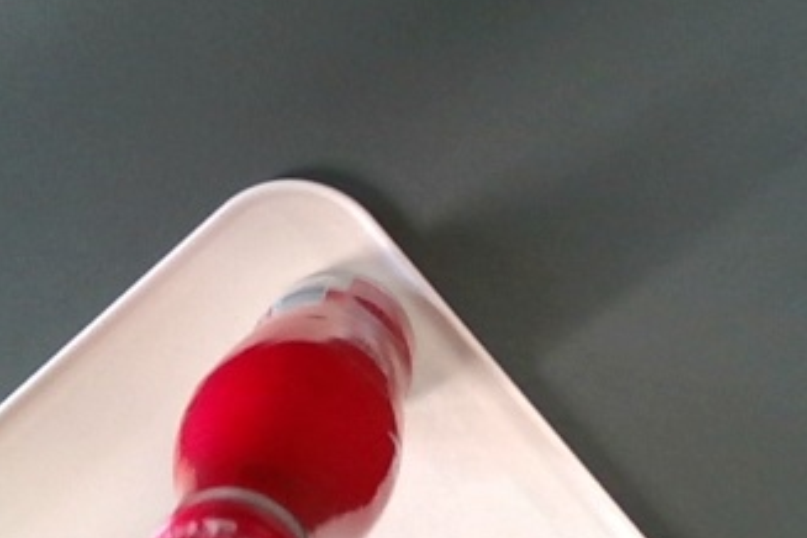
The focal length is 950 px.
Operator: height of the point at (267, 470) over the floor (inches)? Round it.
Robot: 6 inches
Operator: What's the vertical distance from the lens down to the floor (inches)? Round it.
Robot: 12 inches
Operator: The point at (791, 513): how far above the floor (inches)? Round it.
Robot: 0 inches
